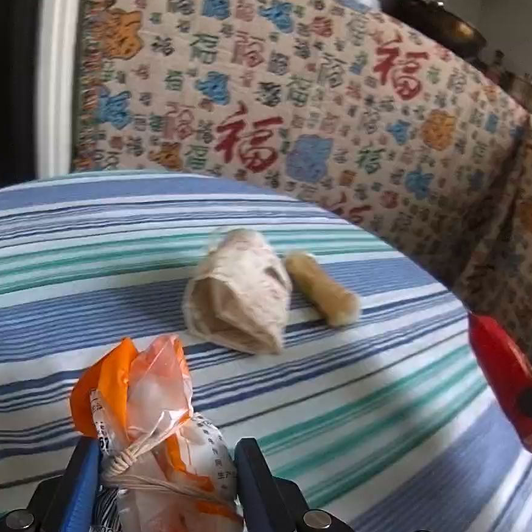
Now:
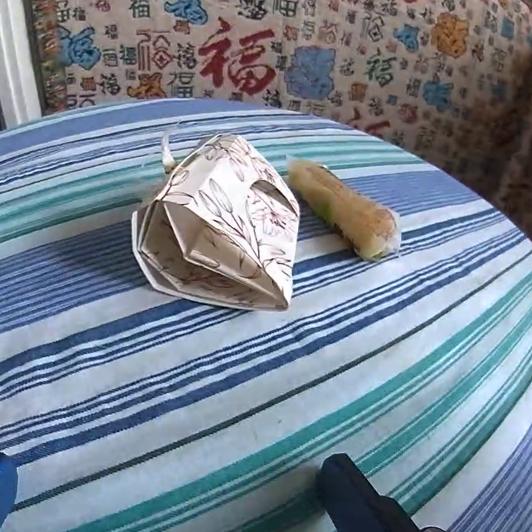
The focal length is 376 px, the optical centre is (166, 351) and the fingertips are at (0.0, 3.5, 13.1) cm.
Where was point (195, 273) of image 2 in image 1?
[219, 325]
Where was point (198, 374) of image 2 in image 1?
[221, 389]
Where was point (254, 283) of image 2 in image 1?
[259, 337]
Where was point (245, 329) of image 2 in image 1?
[250, 365]
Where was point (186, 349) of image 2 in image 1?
[213, 374]
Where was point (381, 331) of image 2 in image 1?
[340, 375]
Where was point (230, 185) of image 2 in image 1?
[250, 270]
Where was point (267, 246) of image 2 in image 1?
[270, 313]
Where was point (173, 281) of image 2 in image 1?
[205, 329]
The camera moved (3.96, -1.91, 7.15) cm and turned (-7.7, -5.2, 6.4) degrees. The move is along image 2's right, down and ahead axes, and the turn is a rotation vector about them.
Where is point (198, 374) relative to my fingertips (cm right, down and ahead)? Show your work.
In image 1: (221, 389)
Lens distortion: small
Without the rotation = (221, 389) rotated by (7.7, 5.2, -6.4) degrees = (257, 330)
Shift in x = 257 - 198 = 59 px
Pixels from centre = 257 - 166 = 91 px
Depth = (focal length * move right - pixels from centre * move ahead) / shift = (376 * 3.96 - 91 * 7.15) / 59 = (1488.96 - 650.65) / 59 = 838.31 / 59 = 14.2 cm
Right of the camera = (x - centre x) * depth / focal length = (198 - 166) * 14.2 / 376 = 1.2 cm
Down from the camera = (y - centre y) * depth / focal length = (374 - 351) * 14.2 / 376 = 0.9 cm
Offset = (right, down, depth) - fingertips = (1.2, 0.9, 14.2) - (0.0, 3.5, 13.1) = (1.2, -2.6, 1.1) cm
If I closed now, would that point be between the fingertips? no
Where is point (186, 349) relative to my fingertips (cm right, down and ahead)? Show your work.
In image 1: (213, 374)
Lens distortion: small
Without the rotation = (213, 374) rotated by (7.7, 5.2, -6.4) degrees = (248, 316)
Shift in x = 248 - 186 = 62 px
Pixels from centre = 248 - 166 = 82 px
Depth = (focal length * move right - pixels from centre * move ahead) / shift = (376 * 3.96 - 82 * 7.15) / 62 = (1488.96 - 586.3) / 62 = 902.66 / 62 = 14.6 cm
Right of the camera = (x - centre x) * depth / focal length = (186 - 166) * 14.6 / 376 = 0.8 cm
Down from the camera = (y - centre y) * depth / focal length = (349 - 351) * 14.6 / 376 = -0.1 cm
Offset = (right, down, depth) - fingertips = (0.8, -0.1, 14.6) - (0.0, 3.5, 13.1) = (0.8, -3.6, 1.5) cm
If I closed now, would that point be between the fingertips? no
